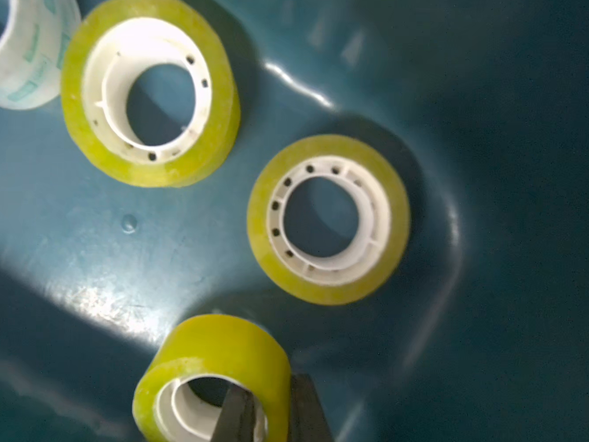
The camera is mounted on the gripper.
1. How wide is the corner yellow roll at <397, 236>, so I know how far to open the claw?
~49 mm.
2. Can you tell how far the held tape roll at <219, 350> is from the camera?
~85 mm.
